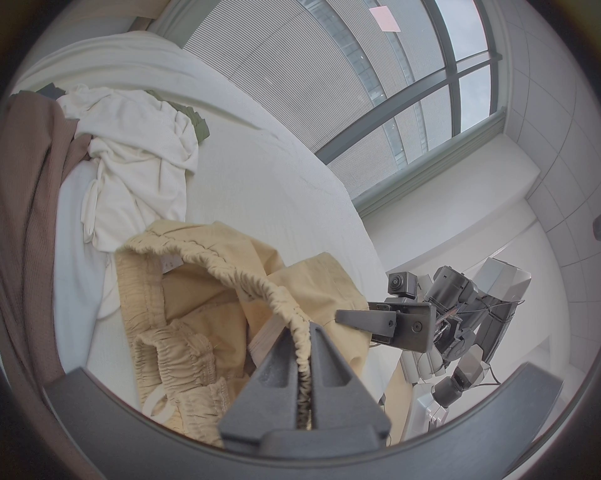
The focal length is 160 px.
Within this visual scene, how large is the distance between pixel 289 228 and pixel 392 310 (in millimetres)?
257

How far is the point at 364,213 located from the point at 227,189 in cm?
196.2

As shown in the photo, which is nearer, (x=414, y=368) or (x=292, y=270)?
(x=292, y=270)

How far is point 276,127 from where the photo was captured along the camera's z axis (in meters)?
0.709

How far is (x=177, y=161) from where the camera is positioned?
160mm

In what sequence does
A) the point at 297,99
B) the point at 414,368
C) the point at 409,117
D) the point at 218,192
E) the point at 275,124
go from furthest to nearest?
the point at 414,368 > the point at 409,117 > the point at 297,99 > the point at 275,124 > the point at 218,192

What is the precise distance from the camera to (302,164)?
0.713m

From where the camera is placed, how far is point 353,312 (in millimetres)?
138

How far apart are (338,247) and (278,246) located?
290 mm

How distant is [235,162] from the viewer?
0.313 metres

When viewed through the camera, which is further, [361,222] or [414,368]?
[414,368]

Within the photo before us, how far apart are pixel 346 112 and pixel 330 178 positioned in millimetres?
652

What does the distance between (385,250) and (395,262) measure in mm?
199

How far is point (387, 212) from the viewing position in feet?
6.412

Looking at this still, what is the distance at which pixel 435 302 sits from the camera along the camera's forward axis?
0.570 feet

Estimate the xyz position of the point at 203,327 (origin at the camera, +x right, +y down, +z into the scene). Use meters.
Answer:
(-0.089, 0.081, 0.124)

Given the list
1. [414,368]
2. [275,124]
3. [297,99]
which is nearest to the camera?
[275,124]

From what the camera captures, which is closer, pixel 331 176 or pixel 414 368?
pixel 331 176

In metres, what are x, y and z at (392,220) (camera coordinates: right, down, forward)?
(1.189, -0.249, 1.906)

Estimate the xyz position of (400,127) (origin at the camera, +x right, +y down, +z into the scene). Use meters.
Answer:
(0.943, -1.053, 1.176)

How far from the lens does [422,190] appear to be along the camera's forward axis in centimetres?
171.5

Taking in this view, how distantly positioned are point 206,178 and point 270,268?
0.179 meters

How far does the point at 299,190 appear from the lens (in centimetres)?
51.0
